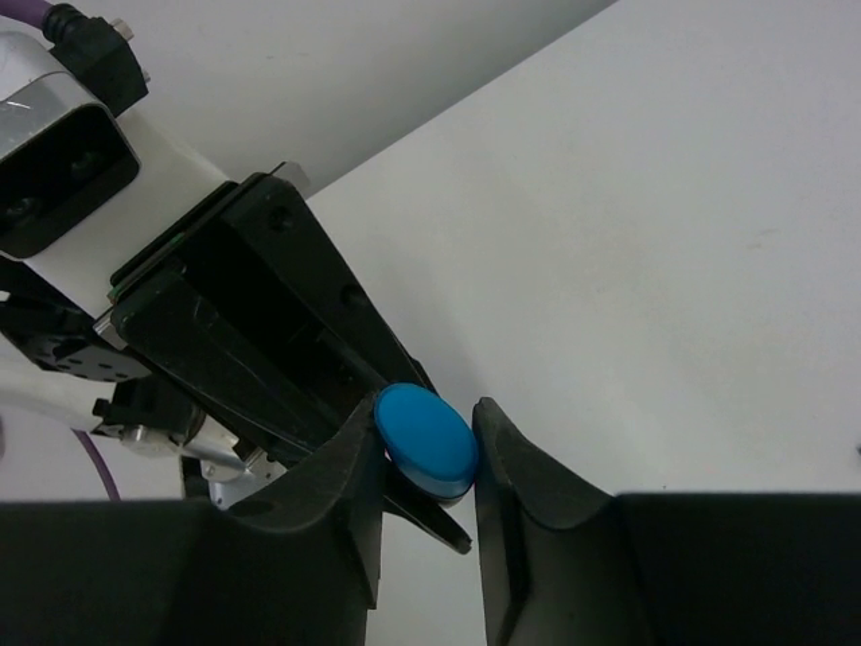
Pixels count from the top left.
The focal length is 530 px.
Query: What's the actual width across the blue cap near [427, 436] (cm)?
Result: About 1.9 centimetres.
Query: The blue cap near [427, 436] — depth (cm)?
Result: 11.8 centimetres, roughly.
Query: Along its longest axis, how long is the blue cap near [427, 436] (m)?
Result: I'd guess 0.029 metres.
